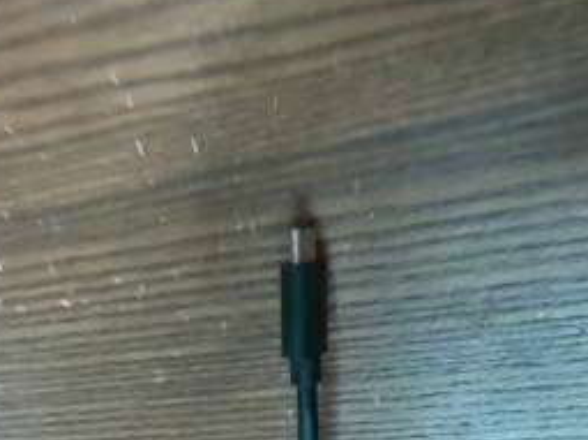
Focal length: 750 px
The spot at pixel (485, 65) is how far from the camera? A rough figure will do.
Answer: approx. 14 cm
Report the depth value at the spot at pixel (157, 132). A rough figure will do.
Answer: approx. 16 cm
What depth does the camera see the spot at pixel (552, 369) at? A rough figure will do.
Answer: approx. 15 cm
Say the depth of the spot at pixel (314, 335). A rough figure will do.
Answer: approx. 16 cm
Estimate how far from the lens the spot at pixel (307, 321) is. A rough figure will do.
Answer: approx. 16 cm
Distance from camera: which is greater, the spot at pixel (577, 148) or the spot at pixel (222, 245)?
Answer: the spot at pixel (222, 245)
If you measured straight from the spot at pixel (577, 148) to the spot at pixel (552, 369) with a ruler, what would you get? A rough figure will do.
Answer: approx. 5 cm
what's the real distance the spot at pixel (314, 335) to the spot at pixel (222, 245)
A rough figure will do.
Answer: approx. 3 cm
